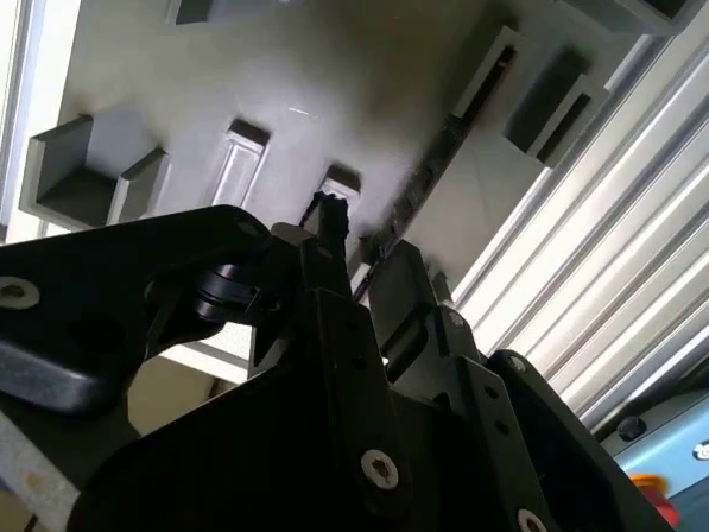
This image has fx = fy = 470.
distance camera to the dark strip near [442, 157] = 19.8 cm
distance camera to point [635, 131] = 21.8 cm
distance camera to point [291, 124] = 20.5 cm
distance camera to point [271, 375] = 8.2 cm
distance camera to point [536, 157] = 19.8 cm
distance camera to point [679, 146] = 22.1 cm
